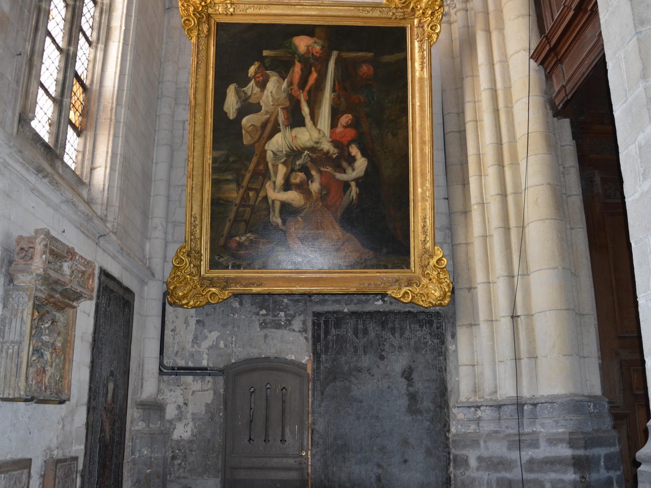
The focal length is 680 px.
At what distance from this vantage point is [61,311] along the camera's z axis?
502 cm

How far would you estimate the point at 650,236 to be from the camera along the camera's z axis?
3234 millimetres

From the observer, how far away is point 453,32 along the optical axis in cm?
874

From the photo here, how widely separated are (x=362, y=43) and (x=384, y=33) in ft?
0.98

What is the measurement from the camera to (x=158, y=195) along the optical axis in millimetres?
8339

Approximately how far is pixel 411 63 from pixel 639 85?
494cm

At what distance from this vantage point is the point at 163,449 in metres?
7.57

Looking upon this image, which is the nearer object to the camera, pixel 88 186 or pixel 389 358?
pixel 88 186

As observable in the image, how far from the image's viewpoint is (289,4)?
7.97m

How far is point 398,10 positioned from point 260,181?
2.62 metres

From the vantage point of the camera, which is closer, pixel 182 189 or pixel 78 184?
pixel 78 184

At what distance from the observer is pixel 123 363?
6.90 metres

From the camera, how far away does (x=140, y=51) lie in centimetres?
775

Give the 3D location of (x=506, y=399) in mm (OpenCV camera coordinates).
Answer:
(1795, 1535, 6677)

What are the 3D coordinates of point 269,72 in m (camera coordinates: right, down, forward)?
(-0.66, -2.01, 8.02)

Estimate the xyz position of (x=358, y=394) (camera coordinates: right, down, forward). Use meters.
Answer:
(0.39, 1.75, 7.90)

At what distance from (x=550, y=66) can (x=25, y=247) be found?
489 centimetres

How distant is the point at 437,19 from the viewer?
7.96m

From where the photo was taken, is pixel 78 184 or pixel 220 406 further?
pixel 220 406

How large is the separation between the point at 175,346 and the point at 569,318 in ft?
14.5

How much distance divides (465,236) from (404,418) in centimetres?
223
